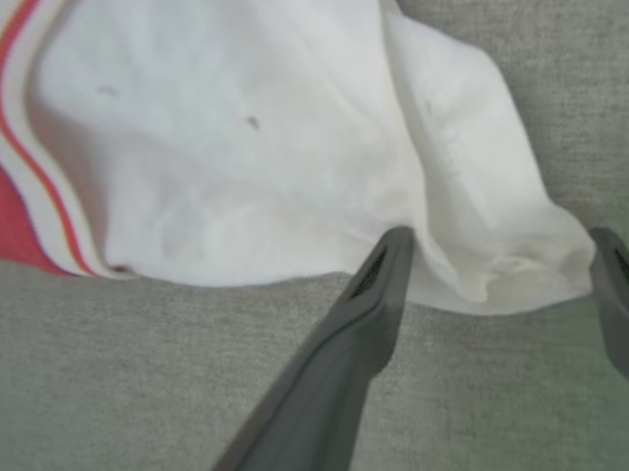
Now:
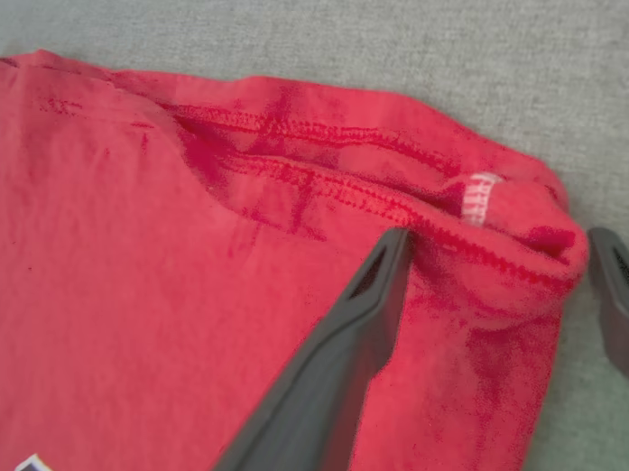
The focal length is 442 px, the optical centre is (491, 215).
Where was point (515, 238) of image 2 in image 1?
moved
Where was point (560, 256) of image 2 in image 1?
moved
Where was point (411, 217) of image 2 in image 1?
moved
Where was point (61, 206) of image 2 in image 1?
out of view
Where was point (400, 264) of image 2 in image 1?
on the gripper
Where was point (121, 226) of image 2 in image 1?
out of view
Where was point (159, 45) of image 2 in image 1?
out of view
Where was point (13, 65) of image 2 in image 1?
out of view
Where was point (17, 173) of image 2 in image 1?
out of view
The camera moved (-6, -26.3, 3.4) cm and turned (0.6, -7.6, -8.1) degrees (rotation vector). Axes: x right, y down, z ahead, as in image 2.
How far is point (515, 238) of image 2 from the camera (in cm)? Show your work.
Match in image 1: it moved, so can't triangulate
Estimated depth ~ 10.3 cm
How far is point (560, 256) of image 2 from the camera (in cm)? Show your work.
Match in image 1: it moved, so can't triangulate
Estimated depth ~ 9.9 cm
